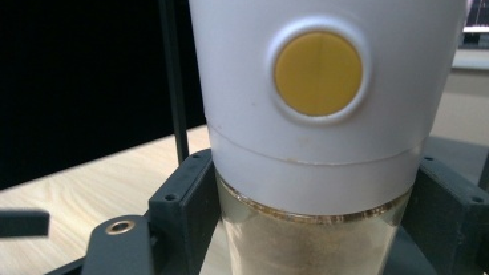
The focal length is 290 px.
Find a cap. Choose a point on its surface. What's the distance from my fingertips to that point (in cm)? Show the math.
Where the fingertips would meet: at (304, 164), depth ≈ 11.2 cm
Cap: at (319, 88), depth ≈ 5.1 cm
Ahead = object depth - fingertip depth = 5.1 - 11.2 = -6.1 cm
Right of the fingertips ≈ -0.2 cm
Down from the fingertips ≈ -1.7 cm
Straight-line distance = √(ahead² + right² + down²) = √((-6.1)² + (-0.2)² + (-1.7)²) = 6.3 cm
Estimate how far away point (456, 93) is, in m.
1.120
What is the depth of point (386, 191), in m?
0.066
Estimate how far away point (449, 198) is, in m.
0.074
